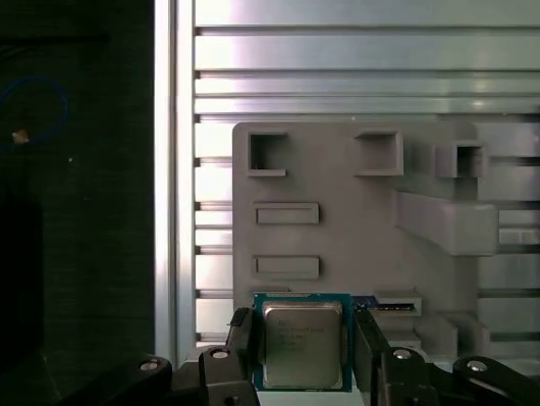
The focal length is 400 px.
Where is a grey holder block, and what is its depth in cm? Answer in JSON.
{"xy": [464, 227], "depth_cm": 21.8}
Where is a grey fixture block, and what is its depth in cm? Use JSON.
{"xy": [269, 267], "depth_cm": 35.1}
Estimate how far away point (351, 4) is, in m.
0.366
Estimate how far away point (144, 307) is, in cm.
121.0
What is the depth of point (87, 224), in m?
1.216
